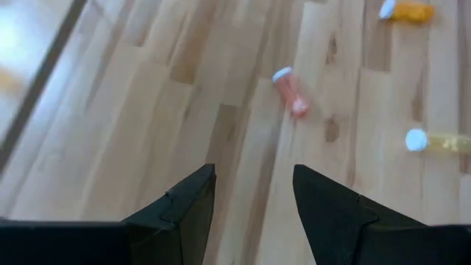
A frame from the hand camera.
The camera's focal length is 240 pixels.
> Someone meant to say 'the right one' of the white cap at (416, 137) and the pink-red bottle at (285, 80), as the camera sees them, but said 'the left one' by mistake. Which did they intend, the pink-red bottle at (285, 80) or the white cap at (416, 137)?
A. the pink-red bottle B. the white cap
B
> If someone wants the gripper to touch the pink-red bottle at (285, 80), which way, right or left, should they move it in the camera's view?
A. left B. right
B
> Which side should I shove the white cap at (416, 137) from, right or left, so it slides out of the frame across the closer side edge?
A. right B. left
B
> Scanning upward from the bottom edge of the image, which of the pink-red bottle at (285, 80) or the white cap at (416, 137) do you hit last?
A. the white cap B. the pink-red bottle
B
